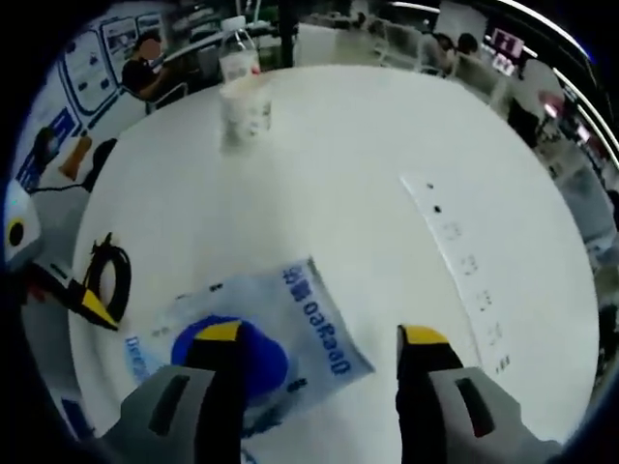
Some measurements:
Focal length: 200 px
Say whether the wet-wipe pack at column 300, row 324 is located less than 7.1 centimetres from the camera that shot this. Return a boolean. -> False
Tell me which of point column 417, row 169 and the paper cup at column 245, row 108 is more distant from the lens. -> Point column 417, row 169.
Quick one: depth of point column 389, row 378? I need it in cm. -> That's 12.8 centimetres.
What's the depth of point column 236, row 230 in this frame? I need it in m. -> Depth: 0.187 metres.
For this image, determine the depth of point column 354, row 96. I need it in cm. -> 32.0 centimetres or so.
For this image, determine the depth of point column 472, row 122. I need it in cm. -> Approximately 32.7 centimetres.
